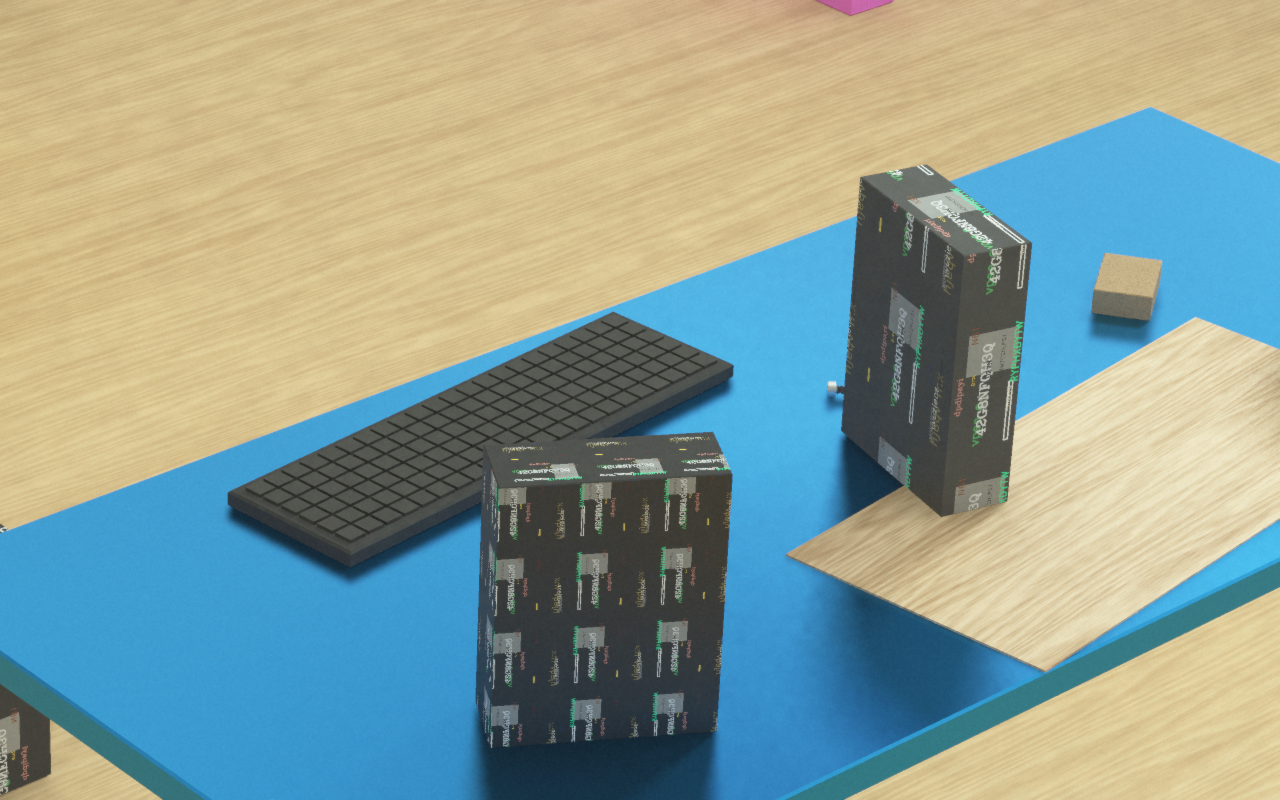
Prompt: Can you tell how far the box seen at x=601, y=588 is from the camera?
Response: About 2.90m

Prompt: What's the distance to point x=680, y=424 from the camera position?
Response: About 3.37m

Prompt: I'm trying to figure out how much farther back point x=704, y=387 is than point x=634, y=697. Any idea?
Response: About 0.47m

